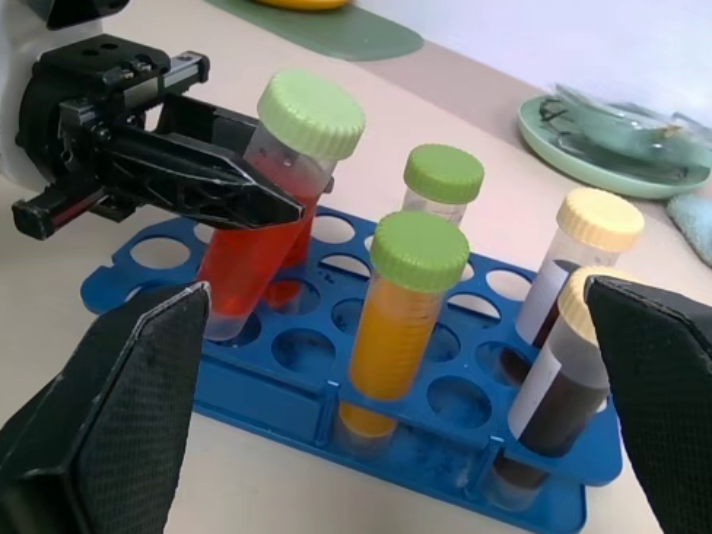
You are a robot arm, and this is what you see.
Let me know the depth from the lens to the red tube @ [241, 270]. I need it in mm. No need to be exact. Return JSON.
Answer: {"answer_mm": 220}
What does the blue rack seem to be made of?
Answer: Plastic
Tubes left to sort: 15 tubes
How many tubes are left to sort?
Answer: There are 15 tubes left to sort.
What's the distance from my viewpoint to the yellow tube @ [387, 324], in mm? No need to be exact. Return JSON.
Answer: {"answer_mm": 210}
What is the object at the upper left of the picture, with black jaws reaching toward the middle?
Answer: A robot gripper
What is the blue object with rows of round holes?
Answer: It is a rack for holding tubes.
